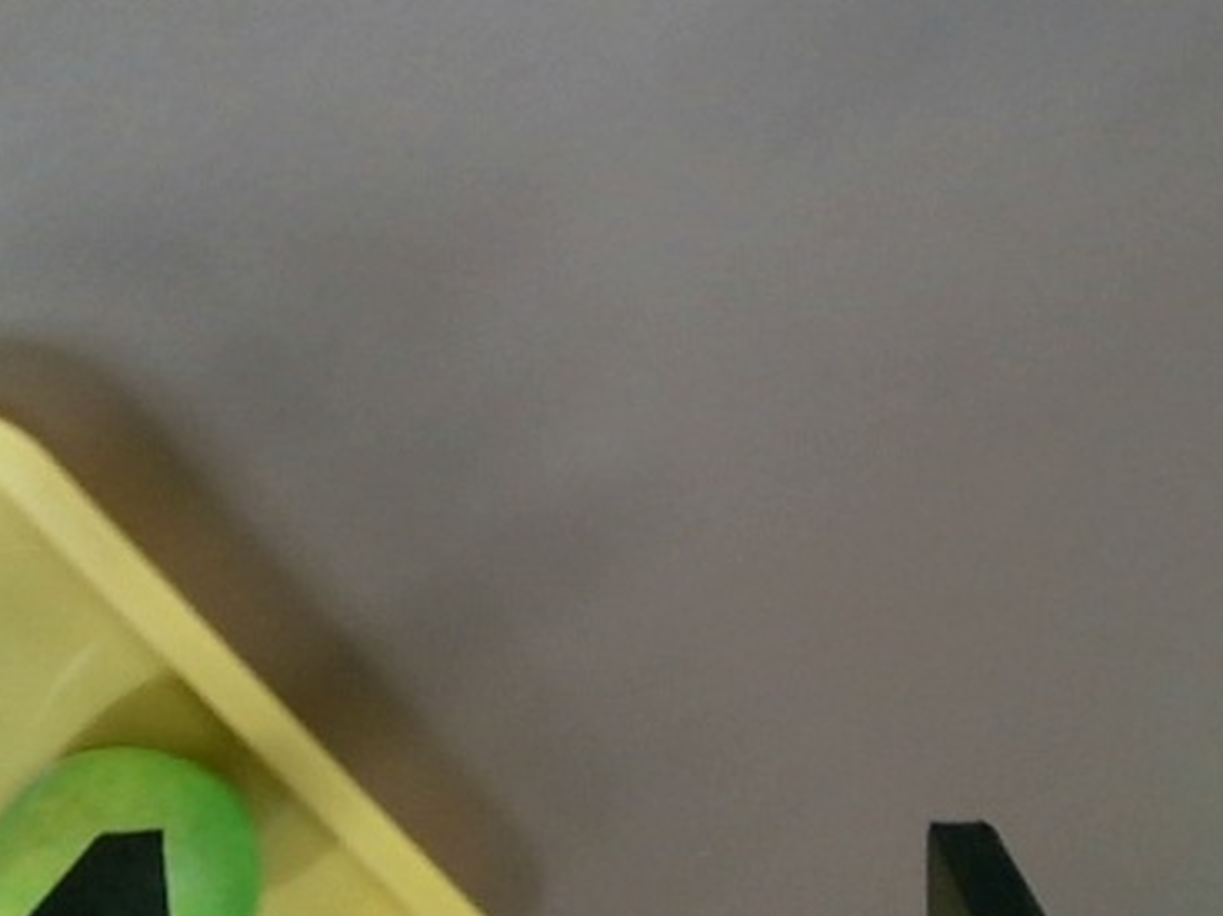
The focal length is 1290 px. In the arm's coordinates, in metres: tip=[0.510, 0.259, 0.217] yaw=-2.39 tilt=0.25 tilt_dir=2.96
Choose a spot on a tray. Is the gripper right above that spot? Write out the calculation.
Tray: pixel (361, 847)
Spot straight below the gripper: (474, 358)
Error right in the image ≈ -0.041 m
Error up in the image ≈ -0.138 m
Image right, in the arm's axes = (cos(yaw), sin(yaw)) = (cos(-2.39), sin(-2.39)) = (-0.731, -0.683)
Image up, in the arm's axes = (-sin(yaw), cos(yaw)) = (0.683, -0.731)
Move = error right × image right + error up × image up = -0.041 × (-0.731, -0.683) + (-0.138) × (0.683, -0.731) = (-0.064, 0.129) m
Target = tip + move = (0.510, 0.259) + (-0.064, 0.129) = (0.446, 0.388) m
Length of the move = √((-0.064)² + 0.129²) = 0.144 m
Lined up (within 0.02 m)? 0.144 ≥ 0.02, so no
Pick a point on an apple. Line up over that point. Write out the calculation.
Apple: pixel (48, 834)
Spot straight below the gripper: (474, 358)
Error right in the image ≈ -0.118 m
Error up in the image ≈ -0.106 m
Image right, in the arm's axes = (cos(yaw), sin(yaw)) = (cos(-2.39), sin(-2.39)) = (-0.731, -0.683)
Image up, in the arm's axes = (-sin(yaw), cos(yaw)) = (0.683, -0.731)
Move = error right × image right + error up × image up = -0.118 × (-0.731, -0.683) + (-0.106) × (0.683, -0.731) = (0.014, 0.158) m
Target = tip + move = (0.510, 0.259) + (0.014, 0.158) = (0.524, 0.417) m
Length of the move = √(0.014² + 0.158²) = 0.159 m
Lined up already (within 0.02 m)? 0.159 ≥ 0.02, so no
